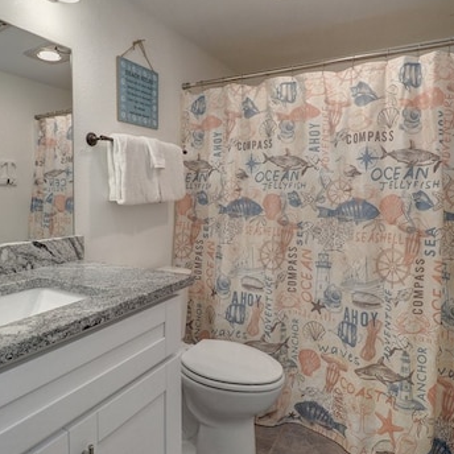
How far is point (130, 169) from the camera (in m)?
1.674
